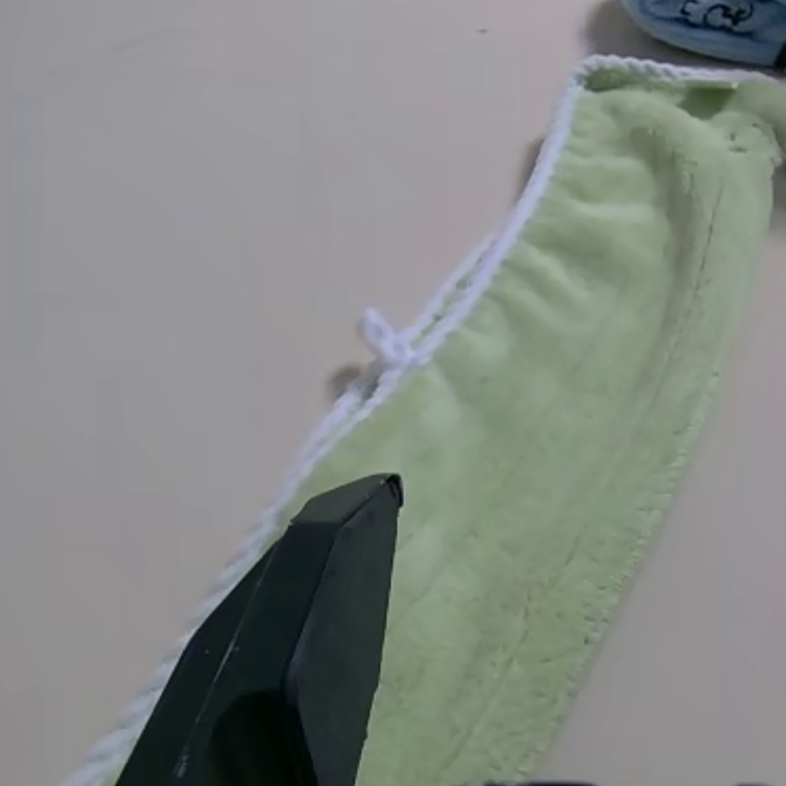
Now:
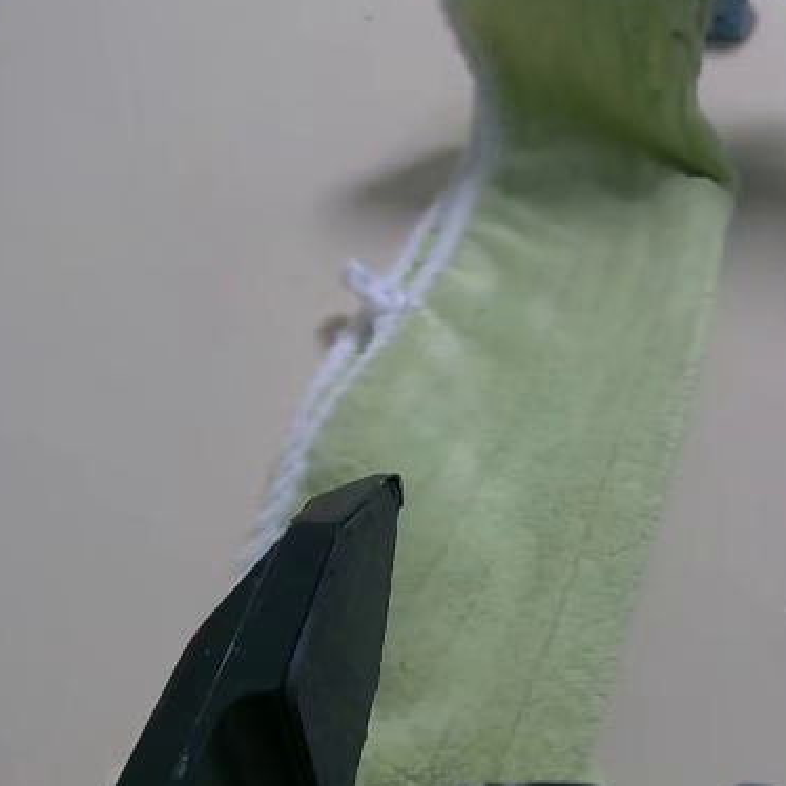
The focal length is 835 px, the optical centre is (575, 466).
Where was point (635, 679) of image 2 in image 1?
[589, 757]
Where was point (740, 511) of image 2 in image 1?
[722, 595]
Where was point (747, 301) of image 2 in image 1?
[765, 374]
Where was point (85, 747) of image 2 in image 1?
[64, 757]
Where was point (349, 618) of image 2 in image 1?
on the gripper
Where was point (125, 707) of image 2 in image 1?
[106, 722]
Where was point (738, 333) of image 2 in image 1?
[751, 406]
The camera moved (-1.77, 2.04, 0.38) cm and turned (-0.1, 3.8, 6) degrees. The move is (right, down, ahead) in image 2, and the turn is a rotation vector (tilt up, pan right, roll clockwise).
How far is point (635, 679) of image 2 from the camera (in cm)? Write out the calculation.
In image 1: (589, 757)
Lens distortion: small
Corrected for the turn = (589, 757) rotated by (0.1, -3.8, -6) degrees = (564, 755)
Disparity in y = 755 - 679 = 76 px
Pixels from centre = 755 - 466 = 289 px
Depth = (focal length · move down - pixels from centre · move ahead) / disparity = (835 · 2.04 - 289 · 0.38) / 76 = (1703.4 - 109.82) / 76 = 1593.58 / 76 = 21.0 cm
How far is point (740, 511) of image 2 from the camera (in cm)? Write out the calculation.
In image 1: (722, 595)
Lens distortion: small
Corrected for the turn = (722, 595) rotated by (0.1, -3.8, -6) degrees = (678, 579)
Disparity in y = 579 - 511 = 68 px
Pixels from centre = 579 - 466 = 113 px
Depth = (focal length · move down - pixels from centre · move ahead) / disparity = (835 · 2.04 - 113 · 0.38) / 68 = (1703.4 - 42.94) / 68 = 1660.46 / 68 = 24.4 cm
